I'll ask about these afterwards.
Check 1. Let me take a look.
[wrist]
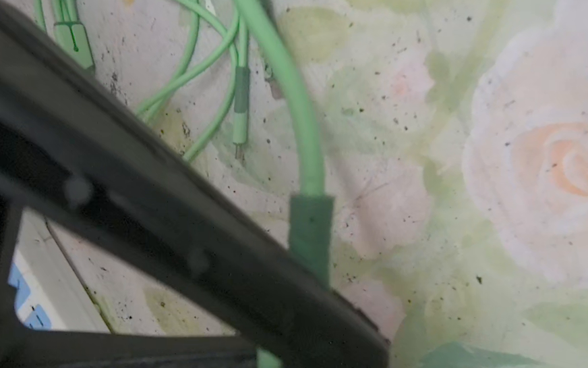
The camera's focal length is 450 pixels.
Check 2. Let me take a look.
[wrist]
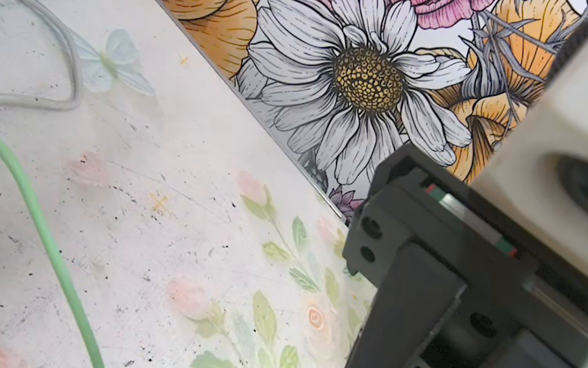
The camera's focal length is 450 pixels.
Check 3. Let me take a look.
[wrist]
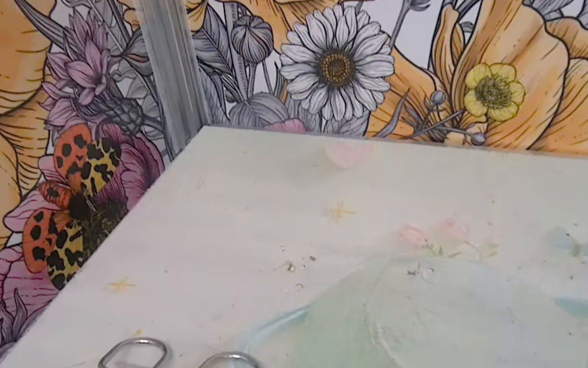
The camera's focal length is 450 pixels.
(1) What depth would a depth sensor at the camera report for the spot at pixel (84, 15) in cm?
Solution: 44.4
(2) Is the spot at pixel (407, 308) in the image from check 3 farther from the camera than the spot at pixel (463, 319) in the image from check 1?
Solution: yes
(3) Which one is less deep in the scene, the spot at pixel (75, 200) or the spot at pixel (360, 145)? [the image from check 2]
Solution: spot at pixel (75, 200)
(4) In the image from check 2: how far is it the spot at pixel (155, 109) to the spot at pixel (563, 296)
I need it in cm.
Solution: 44.8
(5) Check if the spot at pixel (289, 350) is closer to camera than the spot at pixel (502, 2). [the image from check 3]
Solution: yes
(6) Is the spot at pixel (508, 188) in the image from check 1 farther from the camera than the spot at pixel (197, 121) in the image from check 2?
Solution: no
